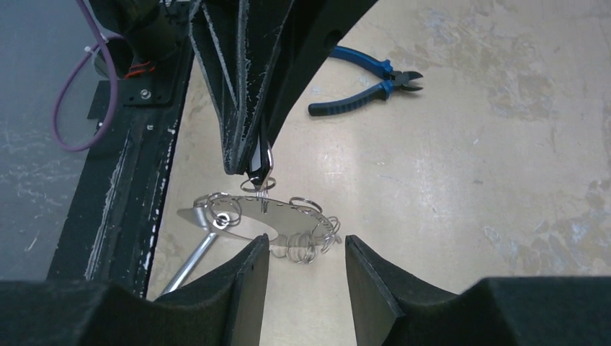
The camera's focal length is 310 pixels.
The point at (16, 101) is at a depth of 446 millimetres.
The point at (582, 264) appears at a camera distance of 314 millimetres.
The point at (125, 253) appears at a camera distance of 350 millimetres.
The point at (150, 120) sits 420 millimetres from the camera.
Of the point at (560, 158) and the point at (76, 71), the one in front from the camera's view is the point at (560, 158).
In this image, the depth of the point at (135, 171) is roughly 390 millimetres.
